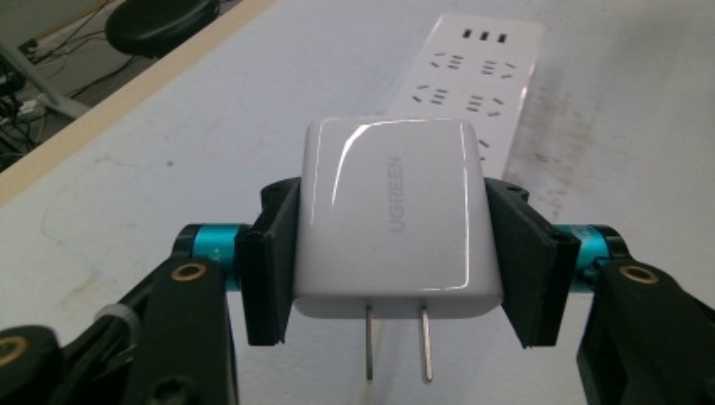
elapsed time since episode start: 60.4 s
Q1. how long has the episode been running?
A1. It's been running for 60.4 s.

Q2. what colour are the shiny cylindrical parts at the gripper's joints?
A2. They're a metallic teal blue.

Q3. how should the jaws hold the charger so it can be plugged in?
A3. By its sides, keeping the prongs clear.

Q4. Tell me: pixel (215, 348) or the white charger located at (388, 221), which is nearer the camera?
A4. pixel (215, 348)

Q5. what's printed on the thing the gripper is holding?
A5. It has UGREEN printed on it in faint grey letters.

